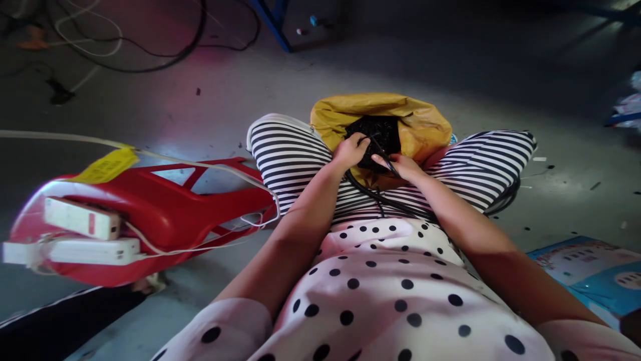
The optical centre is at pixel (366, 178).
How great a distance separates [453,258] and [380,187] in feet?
1.246

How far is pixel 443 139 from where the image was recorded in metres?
0.535

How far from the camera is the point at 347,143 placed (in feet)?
1.194

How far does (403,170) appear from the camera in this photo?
1.176 ft

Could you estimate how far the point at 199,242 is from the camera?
0.433m

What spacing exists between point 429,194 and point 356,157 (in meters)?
0.193

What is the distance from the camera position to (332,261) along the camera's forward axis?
7.96 inches

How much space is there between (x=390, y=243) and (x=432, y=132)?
0.498 meters

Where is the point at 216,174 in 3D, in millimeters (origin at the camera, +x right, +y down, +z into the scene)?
(-777, -25, 822)

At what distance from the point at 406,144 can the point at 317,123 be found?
1.066 ft

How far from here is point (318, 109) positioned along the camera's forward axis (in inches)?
19.87

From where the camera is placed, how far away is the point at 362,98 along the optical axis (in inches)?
20.23

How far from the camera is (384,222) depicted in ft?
0.924

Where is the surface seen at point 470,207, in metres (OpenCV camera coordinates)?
(0.198, 0.073, 0.301)

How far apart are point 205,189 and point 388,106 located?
3.425 ft

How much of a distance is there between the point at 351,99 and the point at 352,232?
1.703 feet

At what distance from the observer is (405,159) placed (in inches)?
15.27

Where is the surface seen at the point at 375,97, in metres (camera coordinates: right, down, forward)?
(0.031, -0.349, 0.519)
